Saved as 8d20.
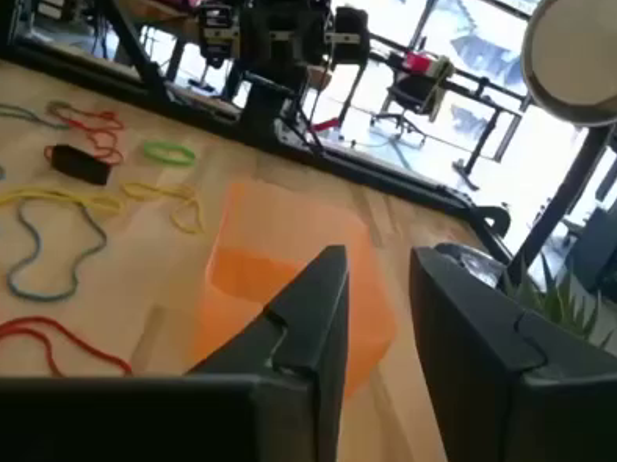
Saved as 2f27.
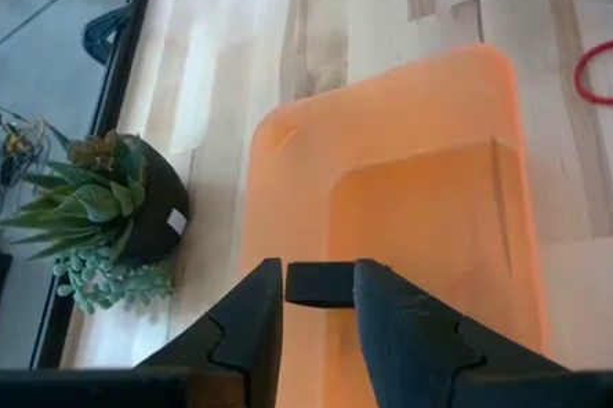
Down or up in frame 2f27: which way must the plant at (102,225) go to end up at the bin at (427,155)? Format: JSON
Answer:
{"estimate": "up"}
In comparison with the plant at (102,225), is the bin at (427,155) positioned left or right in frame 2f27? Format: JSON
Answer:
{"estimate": "right"}
